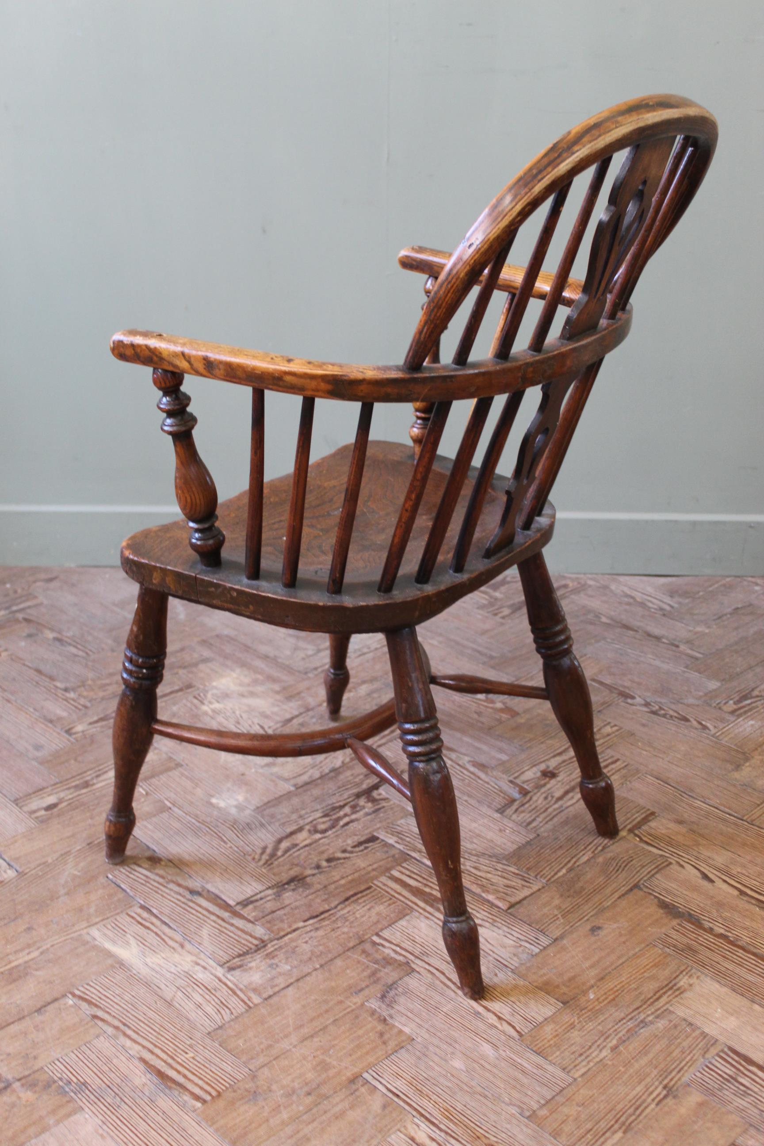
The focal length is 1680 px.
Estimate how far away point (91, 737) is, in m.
2.684
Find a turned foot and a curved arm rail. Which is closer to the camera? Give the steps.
Turned foot: at (135, 714), depth ≈ 224.9 cm
Curved arm rail: at (372, 376), depth ≈ 183.4 cm
Depths: 183.4 < 224.9
Closer: curved arm rail
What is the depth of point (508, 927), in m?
2.247
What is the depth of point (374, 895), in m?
2.312
